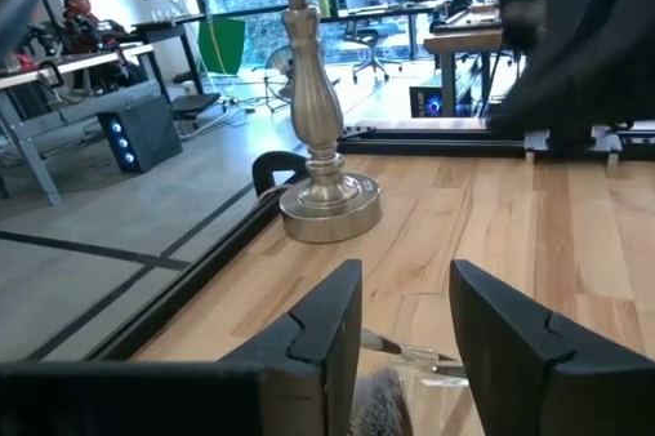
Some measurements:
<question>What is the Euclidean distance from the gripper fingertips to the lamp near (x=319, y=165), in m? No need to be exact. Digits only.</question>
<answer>0.39</answer>
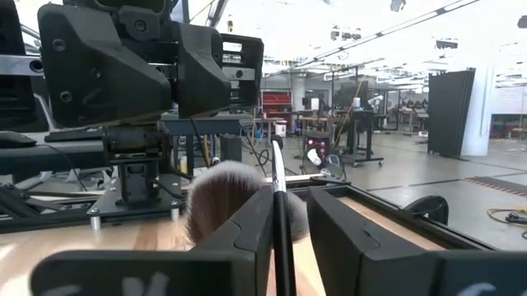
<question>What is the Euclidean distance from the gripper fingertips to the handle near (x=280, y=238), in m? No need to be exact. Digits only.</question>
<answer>0.02</answer>
